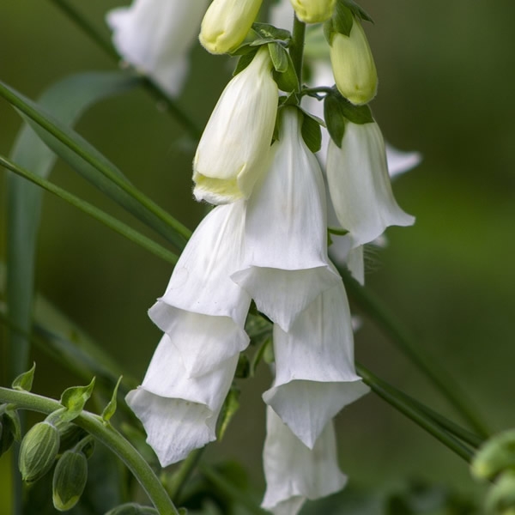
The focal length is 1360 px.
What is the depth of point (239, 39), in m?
0.32
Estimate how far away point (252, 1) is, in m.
0.32
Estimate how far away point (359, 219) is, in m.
0.33
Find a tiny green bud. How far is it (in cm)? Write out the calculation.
Pixel: (39, 451)
Endpoints: (27, 481), (48, 423)
Size in the image = sqrt((48 - 27)^2 + (481 - 423)^2) = 62 px
Physical size ≈ 1.4 cm
Distance = focal length * physical size / size in the image = 1360 * 1.4 / 62 = 30.7 cm
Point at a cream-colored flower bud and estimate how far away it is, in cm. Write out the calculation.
Pixel: (238, 135)
Endpoints: (214, 203), (267, 49)
Size in the image = sqrt((267 - 214)^2 + (203 - 49)^2) = 163 px
Physical size ≈ 3.7 cm
Distance = focal length * physical size / size in the image = 1360 * 3.7 / 163 = 30.9 cm
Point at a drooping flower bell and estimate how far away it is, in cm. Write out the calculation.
Pixel: (287, 231)
Endpoints: (281, 327), (293, 107)
Size in the image = sqrt((293 - 281)^2 + (327 - 107)^2) = 220 px
Physical size ≈ 5.1 cm
Distance = focal length * physical size / size in the image = 1360 * 5.1 / 220 = 31.5 cm
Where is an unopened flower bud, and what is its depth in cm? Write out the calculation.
Pixel: (354, 65)
Endpoints: (354, 19), (360, 104)
Size in the image = sqrt((360 - 354)^2 + (104 - 19)^2) = 85 px
Physical size ≈ 2.0 cm
Distance = focal length * physical size / size in the image = 1360 * 2.0 / 85 = 32.0 cm
